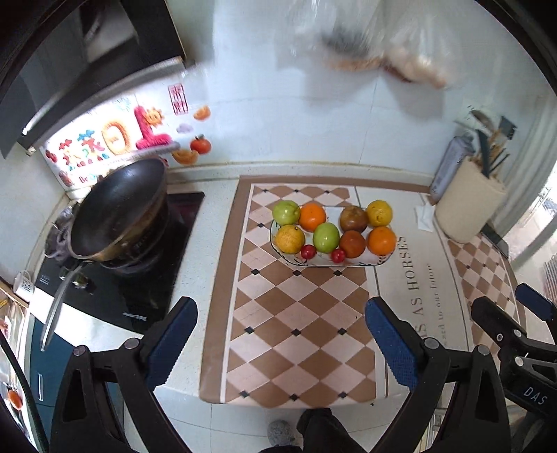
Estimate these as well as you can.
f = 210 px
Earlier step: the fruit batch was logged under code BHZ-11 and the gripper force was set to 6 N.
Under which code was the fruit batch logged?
The fruit batch was logged under code BHZ-11.
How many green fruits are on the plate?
There are two green fruits on the plate.
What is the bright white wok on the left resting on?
The wok is dark, not white; it rests on a black stove.
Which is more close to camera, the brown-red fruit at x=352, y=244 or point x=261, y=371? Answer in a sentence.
Point x=261, y=371 is the nearer one.
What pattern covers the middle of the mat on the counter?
It has a brown and cream diamond check pattern.
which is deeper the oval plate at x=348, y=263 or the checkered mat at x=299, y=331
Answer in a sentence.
The oval plate, it's more distant.
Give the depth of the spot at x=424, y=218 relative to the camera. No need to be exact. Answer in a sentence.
The depth is 47 cm.
